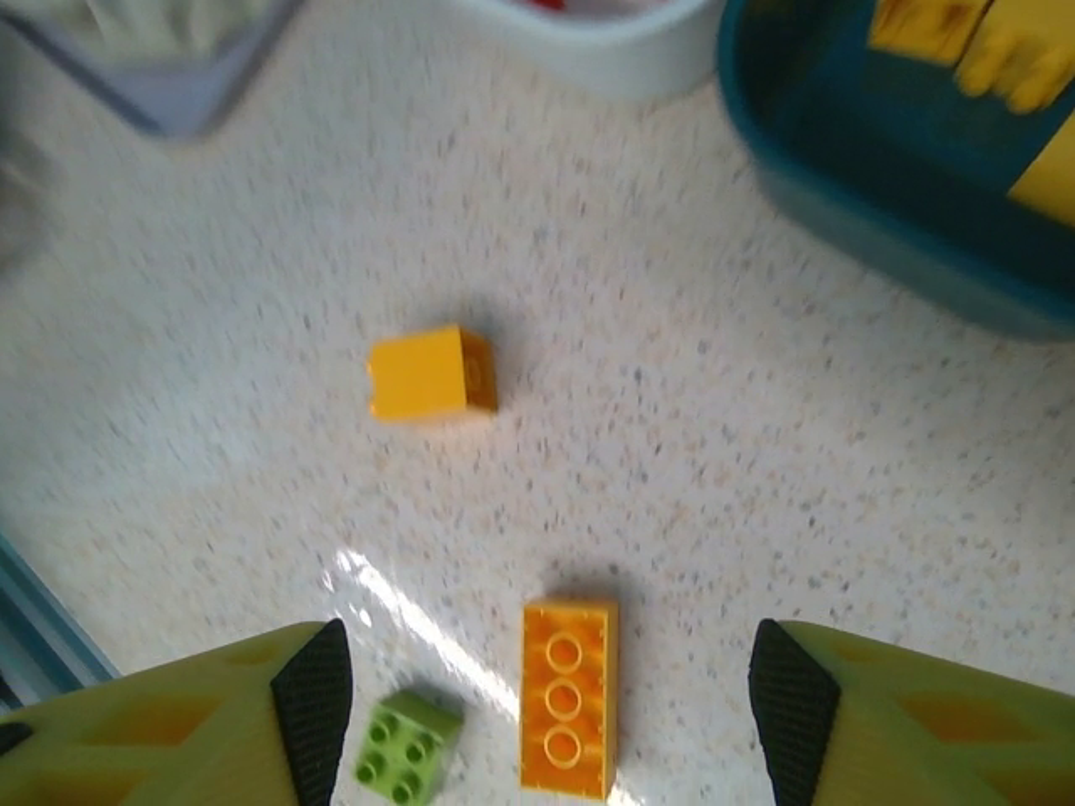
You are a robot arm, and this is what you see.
gripper aperture needed for the small orange-yellow brick seen at (432,371)? Answer: 3.3 cm
Give the true size of the small orange-yellow brick seen at (432,371) along its longest axis. Answer: 4.9 cm
What is the direct line distance between the longer orange brick seen at (570,692) and the light green brick seen at (405,743)? Answer: 6.8 cm
